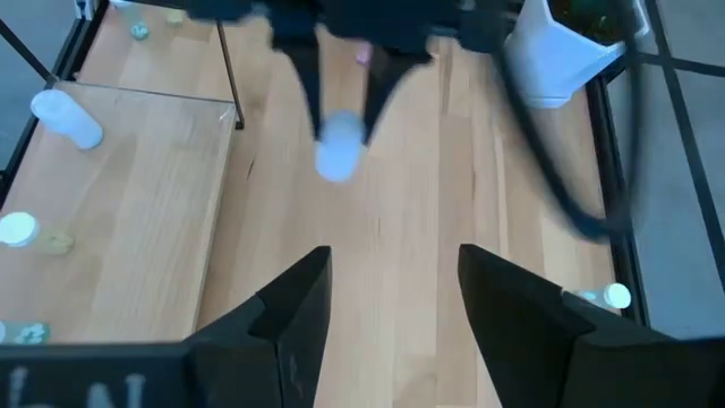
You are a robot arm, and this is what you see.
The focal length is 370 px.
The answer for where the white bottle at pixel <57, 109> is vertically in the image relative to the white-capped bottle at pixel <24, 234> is up.
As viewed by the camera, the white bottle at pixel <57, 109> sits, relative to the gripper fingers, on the left.
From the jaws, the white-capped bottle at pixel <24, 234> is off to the left as seen in the photo.
